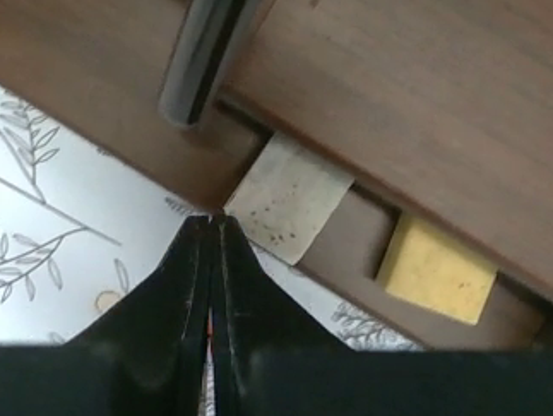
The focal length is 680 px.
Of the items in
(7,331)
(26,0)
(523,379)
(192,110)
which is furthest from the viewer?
(7,331)

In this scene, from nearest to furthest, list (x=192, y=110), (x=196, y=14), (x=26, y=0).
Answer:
(x=196, y=14)
(x=192, y=110)
(x=26, y=0)

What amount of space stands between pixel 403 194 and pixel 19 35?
0.10 m

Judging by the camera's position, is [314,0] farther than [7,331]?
No

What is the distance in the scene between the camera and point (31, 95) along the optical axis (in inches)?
6.11

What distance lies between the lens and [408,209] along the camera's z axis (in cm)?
12.4

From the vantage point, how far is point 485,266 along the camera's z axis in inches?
6.01

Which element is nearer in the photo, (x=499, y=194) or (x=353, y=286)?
(x=499, y=194)

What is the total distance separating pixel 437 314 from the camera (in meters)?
0.17

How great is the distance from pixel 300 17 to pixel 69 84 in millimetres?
67

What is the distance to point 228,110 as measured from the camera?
0.514 feet

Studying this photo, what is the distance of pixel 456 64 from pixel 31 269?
0.463ft

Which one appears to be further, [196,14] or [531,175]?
[531,175]

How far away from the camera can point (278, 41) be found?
0.378 ft

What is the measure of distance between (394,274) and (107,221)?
0.303 feet

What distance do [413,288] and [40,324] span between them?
114 millimetres

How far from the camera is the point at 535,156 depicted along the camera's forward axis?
4.80 inches

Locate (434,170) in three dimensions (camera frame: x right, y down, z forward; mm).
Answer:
(28, -7, 121)

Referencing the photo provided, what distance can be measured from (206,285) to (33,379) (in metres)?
0.07

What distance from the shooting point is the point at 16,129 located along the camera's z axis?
19.8 centimetres

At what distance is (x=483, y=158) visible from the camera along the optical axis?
0.12 metres

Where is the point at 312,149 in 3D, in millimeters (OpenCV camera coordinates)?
(6, -11, 121)

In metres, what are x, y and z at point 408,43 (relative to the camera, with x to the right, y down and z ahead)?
(0.023, -0.029, 0.117)
